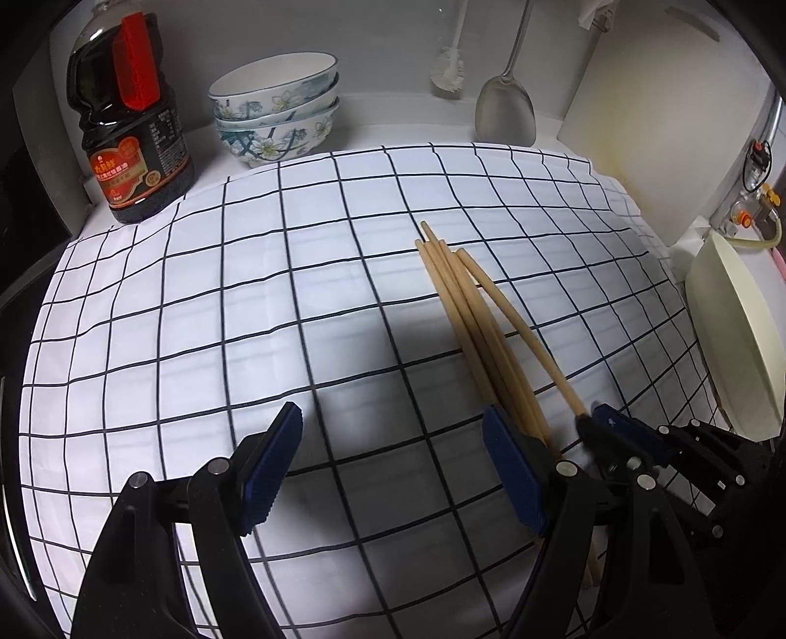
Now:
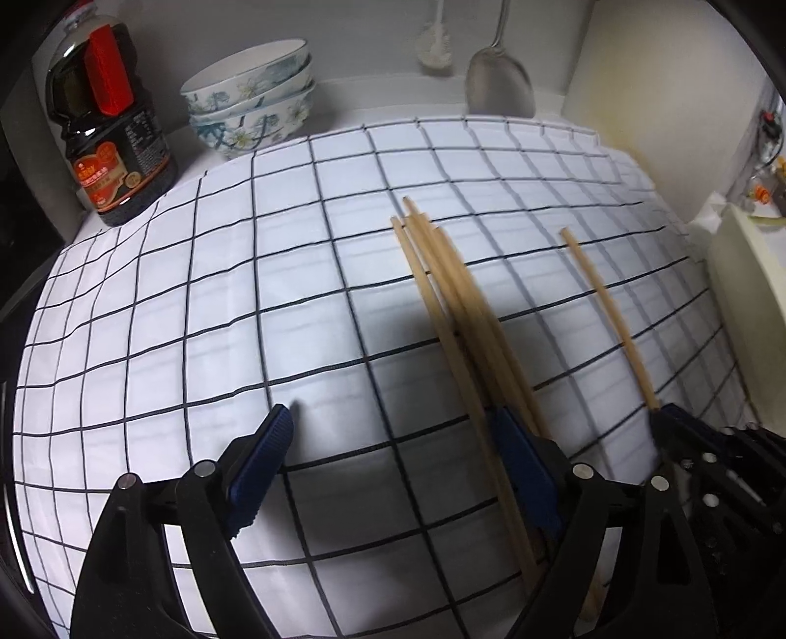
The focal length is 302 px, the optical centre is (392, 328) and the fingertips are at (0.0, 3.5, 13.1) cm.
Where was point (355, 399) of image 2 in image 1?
[393, 400]
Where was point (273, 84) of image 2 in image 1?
[306, 99]
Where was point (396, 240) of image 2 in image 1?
[421, 260]
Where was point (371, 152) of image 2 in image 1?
[392, 174]
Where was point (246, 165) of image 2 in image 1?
[273, 176]
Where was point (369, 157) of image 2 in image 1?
[391, 179]
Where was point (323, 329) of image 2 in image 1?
[362, 339]
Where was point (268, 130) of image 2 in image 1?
[295, 144]
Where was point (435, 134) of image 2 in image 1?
[448, 161]
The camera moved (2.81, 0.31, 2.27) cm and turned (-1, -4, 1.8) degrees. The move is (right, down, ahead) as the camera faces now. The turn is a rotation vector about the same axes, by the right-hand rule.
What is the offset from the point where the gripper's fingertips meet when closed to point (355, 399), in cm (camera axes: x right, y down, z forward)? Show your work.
Same point in image 1: (393, 400)
Lens distortion: small
With the camera's turn undone = (393, 400) rotated by (1, 4, -1.8) degrees = (416, 394)
Shift in x = 416 - 355 = 61 px
Pixels from centre = 416 - 392 = 24 px
Depth = (focal length × move right - pixels from centre × move ahead) / shift = (302 × 2.81 - 24 × 2.27) / 61 = (848.62 - 54.48) / 61 = 794.14 / 61 = 13.0 cm
Right of the camera = (x - centre x) × depth / focal length = (355 - 392) × 13.0 / 302 = -1.6 cm
Down from the camera = (y - centre y) × depth / focal length = (399 - 328) × 13.0 / 302 = 3.1 cm
Offset = (right, down, depth) - fingertips = (-1.6, 3.1, 13.0) - (0.0, 3.5, 13.1) = (-1.6, -0.4, -0.1) cm
Between the fingers? yes
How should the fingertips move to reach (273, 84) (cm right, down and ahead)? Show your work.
Same point in image 1: (306, 99)
Lens distortion: too large to triangulate
Depth ≈ 15.6 cm
Right of the camera ≈ -8.8 cm
Down from the camera ≈ -18.2 cm
Offset = (right, down, depth) - fingertips = (-8.8, -18.2, 15.6) - (0.0, 3.5, 13.1) = (-8.8, -21.7, 2.5) cm
Between the fingers? no
